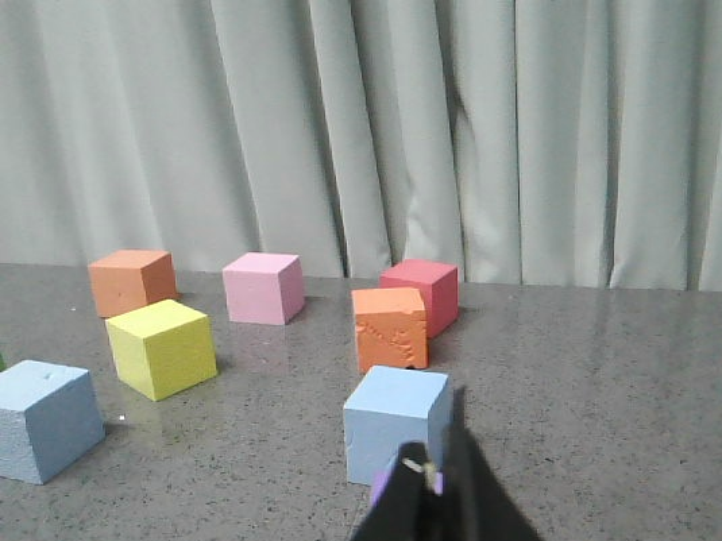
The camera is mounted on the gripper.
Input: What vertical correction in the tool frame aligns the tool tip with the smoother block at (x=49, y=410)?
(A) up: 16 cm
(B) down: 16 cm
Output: (B) down: 16 cm
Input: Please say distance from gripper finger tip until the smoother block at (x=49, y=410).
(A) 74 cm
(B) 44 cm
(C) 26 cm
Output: (B) 44 cm
